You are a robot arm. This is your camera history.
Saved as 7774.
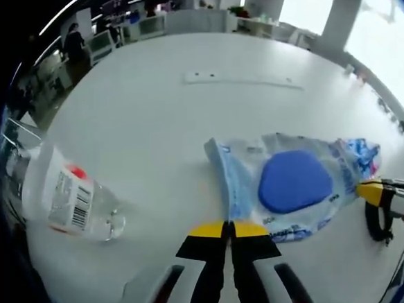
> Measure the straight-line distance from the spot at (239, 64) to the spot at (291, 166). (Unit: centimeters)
31.1 cm
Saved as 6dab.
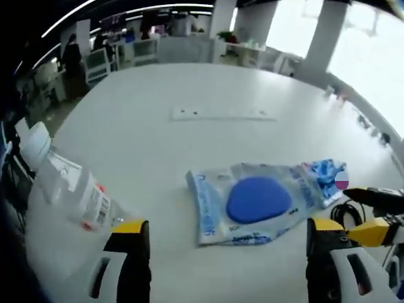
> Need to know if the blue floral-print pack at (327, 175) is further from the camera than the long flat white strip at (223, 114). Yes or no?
no
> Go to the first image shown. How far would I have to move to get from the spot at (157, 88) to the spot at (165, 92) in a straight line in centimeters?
2.5 cm
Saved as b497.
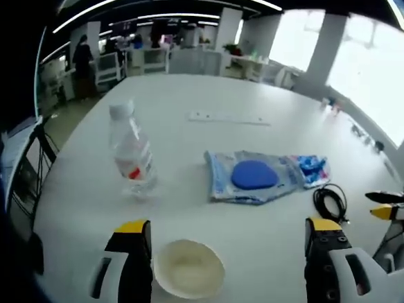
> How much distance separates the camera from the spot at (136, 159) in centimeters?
18.0 cm
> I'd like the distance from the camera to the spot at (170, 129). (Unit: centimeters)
41.5 cm
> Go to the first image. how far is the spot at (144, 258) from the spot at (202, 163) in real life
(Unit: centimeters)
13.0 cm
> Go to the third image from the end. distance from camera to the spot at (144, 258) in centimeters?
11.5 cm
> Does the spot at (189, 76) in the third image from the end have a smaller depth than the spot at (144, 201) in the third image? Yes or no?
no
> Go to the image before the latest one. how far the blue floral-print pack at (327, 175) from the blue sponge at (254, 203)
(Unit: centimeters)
18.9 cm
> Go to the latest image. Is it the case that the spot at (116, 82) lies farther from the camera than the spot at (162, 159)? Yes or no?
yes
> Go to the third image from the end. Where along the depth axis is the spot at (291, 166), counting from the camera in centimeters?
15.2 cm
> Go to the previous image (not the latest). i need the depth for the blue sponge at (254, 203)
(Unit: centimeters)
20.0 cm
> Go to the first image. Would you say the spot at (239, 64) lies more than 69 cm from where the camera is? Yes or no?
no
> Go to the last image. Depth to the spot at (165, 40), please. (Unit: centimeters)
240.9 cm
